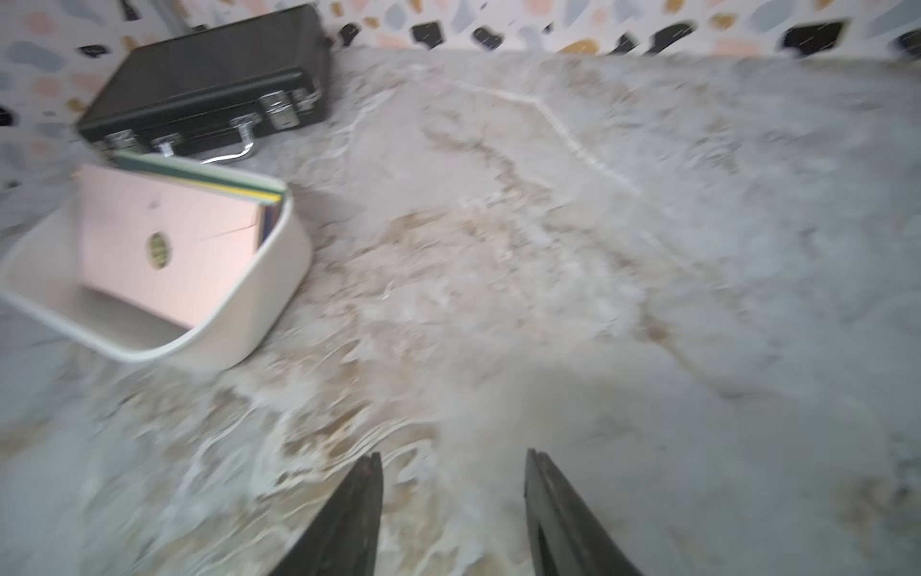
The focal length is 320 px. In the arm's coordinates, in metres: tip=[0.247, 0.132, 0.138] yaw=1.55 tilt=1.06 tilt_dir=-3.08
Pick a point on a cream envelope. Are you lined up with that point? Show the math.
Cream envelope: pixel (168, 246)
Going straight down, the gripper lands at: (486, 495)
Error right in the picture ~ -0.274 m
Error up in the picture ~ 0.175 m
Picture right, in the arm's axes = (cos(yaw), sin(yaw)) = (cos(1.55), sin(1.55)) = (0.021, 1.000)
Picture up, in the arm's axes = (-sin(yaw), cos(yaw)) = (-1.000, 0.021)
Move = error right * picture right + error up * picture up = -0.274 * (0.021, 1.000) + 0.175 * (-1.000, 0.021) = (-0.181, -0.270) m
Target = tip + move = (0.247, 0.132) + (-0.181, -0.270) = (0.066, -0.138) m
Distance to move = sqrt((-0.181)**2 + (-0.270)**2) = 0.325 m
Lined up (within 0.02 m)? 0.325 >= 0.02, so no
